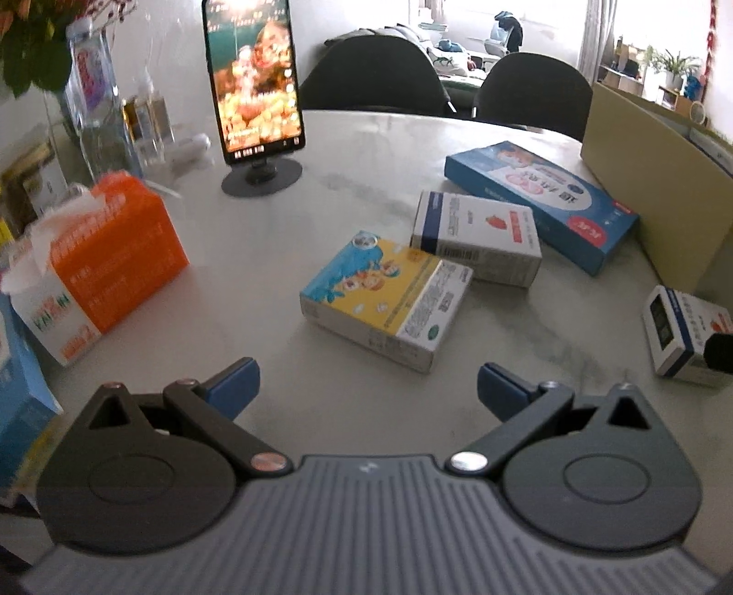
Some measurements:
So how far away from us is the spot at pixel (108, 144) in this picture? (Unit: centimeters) 26.8 centimeters.
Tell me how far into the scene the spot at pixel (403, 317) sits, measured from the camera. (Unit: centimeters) 17.4 centimeters.
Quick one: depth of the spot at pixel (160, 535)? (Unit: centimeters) 3.5 centimeters.
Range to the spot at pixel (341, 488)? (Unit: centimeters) 5.3 centimeters.
